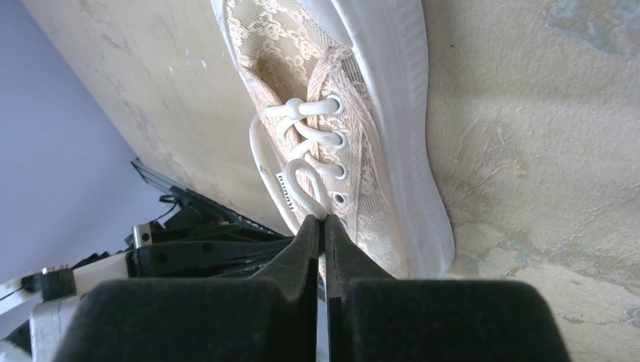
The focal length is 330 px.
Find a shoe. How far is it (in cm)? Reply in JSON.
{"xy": [330, 54], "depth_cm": 12.5}
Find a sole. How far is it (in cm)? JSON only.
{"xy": [389, 43], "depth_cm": 12.7}
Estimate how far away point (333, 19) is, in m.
0.12
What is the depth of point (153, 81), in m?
0.38
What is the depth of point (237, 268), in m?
0.26
